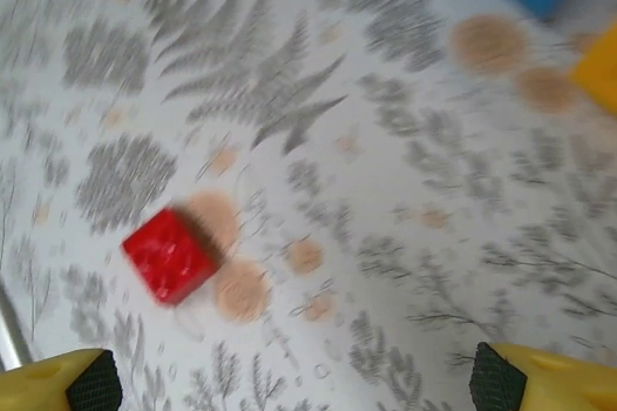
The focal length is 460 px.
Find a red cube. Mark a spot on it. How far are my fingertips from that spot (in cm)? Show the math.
Where the fingertips would meet: at (295, 368), depth ≈ 9.3 cm
Red cube: at (164, 249), depth ≈ 23.3 cm
Forward = object depth − fingertip depth = 23.3 − 9.3 = 14.0 cm
Right of the fingertips ≈ -6.5 cm
Down from the fingertips ≈ -0.7 cm
Straight-line distance = √(forward² + right² + down²) = √(14.0² + (-6.5)² + (-0.7)²) = 15.5 cm
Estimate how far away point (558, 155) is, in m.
0.239
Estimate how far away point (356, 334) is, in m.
0.225
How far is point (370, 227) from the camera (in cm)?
24.1
